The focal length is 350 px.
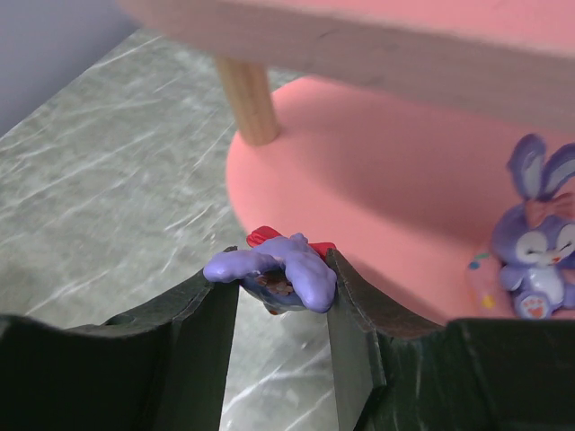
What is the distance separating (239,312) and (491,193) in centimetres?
17.9

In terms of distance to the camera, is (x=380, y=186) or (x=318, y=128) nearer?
(x=380, y=186)

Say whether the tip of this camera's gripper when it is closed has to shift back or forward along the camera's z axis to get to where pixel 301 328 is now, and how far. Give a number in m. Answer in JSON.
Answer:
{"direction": "forward", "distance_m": 0.075}

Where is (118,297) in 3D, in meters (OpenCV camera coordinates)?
(-0.124, 0.059, 0.247)

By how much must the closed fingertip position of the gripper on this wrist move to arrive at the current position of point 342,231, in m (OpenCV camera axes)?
(0.036, -0.008, 0.072)

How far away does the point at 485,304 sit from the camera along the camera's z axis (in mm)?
176

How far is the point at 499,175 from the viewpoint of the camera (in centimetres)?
22.6

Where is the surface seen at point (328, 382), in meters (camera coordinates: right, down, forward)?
(0.020, 0.099, 0.208)

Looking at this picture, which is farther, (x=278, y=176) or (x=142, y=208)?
(x=142, y=208)

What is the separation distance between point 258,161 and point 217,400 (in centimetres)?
17.7

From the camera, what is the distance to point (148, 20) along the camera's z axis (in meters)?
0.080

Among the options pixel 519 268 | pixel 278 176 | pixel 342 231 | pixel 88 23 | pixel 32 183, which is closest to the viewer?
pixel 519 268

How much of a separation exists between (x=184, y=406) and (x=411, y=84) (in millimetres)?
80

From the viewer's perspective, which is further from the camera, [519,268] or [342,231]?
[342,231]

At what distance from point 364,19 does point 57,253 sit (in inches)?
11.53

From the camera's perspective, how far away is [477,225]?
0.696 ft

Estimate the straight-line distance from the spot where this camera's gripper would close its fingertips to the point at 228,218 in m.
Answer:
0.127

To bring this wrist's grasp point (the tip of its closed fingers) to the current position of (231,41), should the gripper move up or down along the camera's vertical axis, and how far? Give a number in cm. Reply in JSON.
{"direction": "up", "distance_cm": 5.5}

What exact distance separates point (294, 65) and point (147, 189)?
0.246 metres

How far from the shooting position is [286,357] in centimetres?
21.7

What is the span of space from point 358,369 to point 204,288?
0.052 meters

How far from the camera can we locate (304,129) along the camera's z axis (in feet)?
0.856

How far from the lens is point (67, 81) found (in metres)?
0.371

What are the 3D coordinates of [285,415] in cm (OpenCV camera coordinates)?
(-0.5, 11.6, 20.2)

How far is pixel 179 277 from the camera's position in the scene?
0.249 m

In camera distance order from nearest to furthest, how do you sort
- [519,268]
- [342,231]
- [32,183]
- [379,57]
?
1. [379,57]
2. [519,268]
3. [342,231]
4. [32,183]

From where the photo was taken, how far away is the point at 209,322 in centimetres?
9.2
